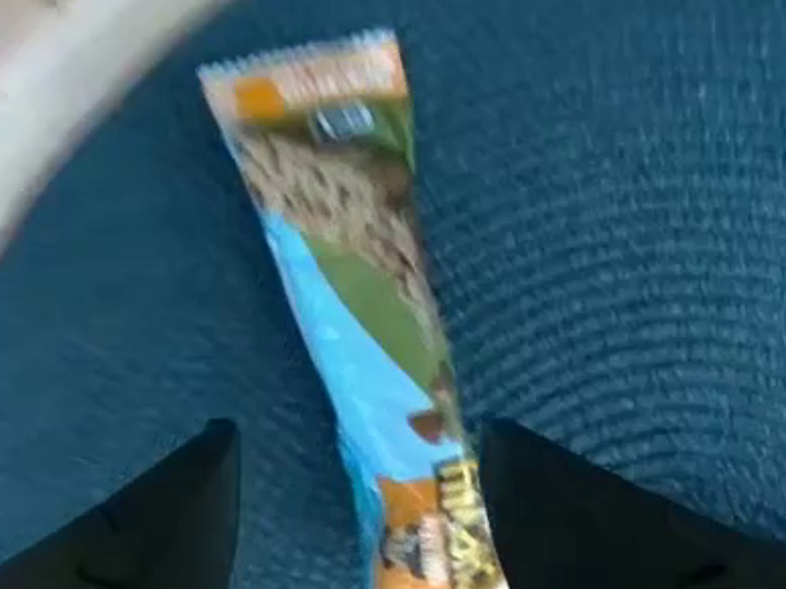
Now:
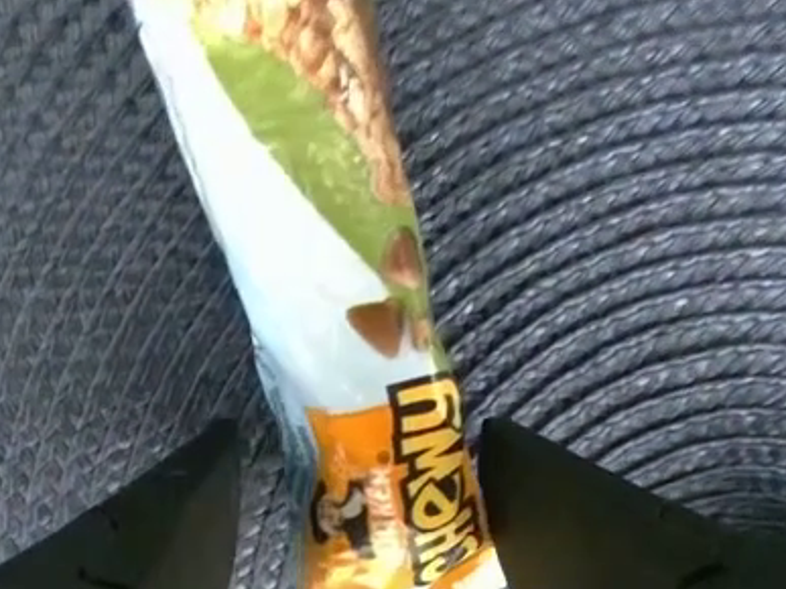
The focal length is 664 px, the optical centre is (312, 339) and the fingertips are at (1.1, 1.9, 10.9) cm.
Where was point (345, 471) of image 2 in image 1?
[404, 519]
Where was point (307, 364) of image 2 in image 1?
[379, 449]
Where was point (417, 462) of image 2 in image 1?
[452, 513]
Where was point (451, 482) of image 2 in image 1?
[475, 526]
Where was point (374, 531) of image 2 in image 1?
[424, 559]
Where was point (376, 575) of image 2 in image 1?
out of view
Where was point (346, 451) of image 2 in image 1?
[404, 506]
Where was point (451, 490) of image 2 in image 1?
[475, 532]
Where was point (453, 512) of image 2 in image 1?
[477, 547]
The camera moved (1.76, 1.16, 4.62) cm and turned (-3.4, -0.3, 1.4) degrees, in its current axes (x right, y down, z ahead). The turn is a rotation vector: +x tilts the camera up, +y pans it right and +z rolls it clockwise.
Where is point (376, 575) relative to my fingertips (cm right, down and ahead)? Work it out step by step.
Same point in image 1: out of view, so can't triangulate
Estimated depth ~ 9.5 cm
Right of the camera = (x - centre x) * depth / focal length = (376 - 312) * 9.5 / 664 = 0.9 cm
Down from the camera = (y - centre y) * depth / focal length = (575 - 339) * 9.5 / 664 = 3.4 cm
From the fingertips = (right, down, depth) - fingertips = (0.9, 3.4, 9.5) - (1.1, 1.9, 10.9) = (-0.2, 1.5, -1.4) cm
Between the fingers? yes
